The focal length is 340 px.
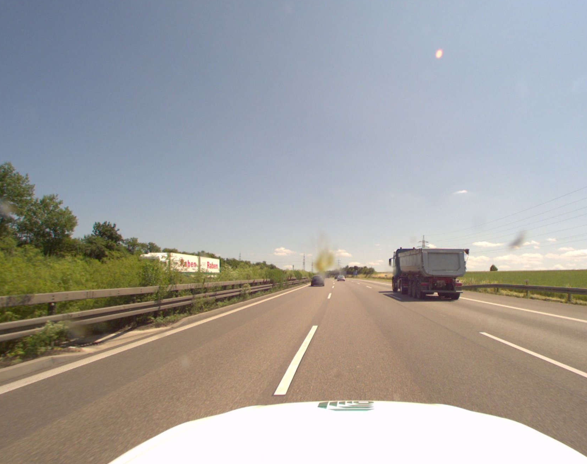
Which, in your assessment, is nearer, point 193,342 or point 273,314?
point 193,342

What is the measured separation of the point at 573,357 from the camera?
516 cm

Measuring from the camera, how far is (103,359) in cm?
668

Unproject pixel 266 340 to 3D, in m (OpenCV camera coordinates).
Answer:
(-0.58, 2.50, 7.95)

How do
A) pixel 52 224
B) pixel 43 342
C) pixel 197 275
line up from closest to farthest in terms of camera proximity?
pixel 43 342 < pixel 197 275 < pixel 52 224

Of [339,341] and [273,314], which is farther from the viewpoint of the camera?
[273,314]

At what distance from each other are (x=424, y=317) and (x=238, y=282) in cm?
1169

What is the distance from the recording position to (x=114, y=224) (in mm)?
53476

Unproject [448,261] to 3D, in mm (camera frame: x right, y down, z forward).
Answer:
(8556, 1571, 17730)

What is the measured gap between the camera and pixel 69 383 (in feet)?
17.5

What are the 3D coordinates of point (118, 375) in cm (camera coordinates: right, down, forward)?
(-263, 221, 550)

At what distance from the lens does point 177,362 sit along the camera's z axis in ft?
20.3

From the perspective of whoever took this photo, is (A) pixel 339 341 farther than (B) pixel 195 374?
Yes

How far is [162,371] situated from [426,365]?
4.24 metres

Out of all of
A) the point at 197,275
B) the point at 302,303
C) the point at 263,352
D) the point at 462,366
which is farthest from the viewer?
the point at 302,303

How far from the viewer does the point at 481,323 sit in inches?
365

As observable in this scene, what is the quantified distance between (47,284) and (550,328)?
1177 centimetres

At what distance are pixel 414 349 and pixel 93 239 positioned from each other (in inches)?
2010

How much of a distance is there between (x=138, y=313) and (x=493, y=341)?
376 inches

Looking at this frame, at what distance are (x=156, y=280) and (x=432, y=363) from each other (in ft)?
29.8

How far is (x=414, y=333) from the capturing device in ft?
26.2

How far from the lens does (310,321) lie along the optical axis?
11.0 m

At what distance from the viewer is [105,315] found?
873 cm
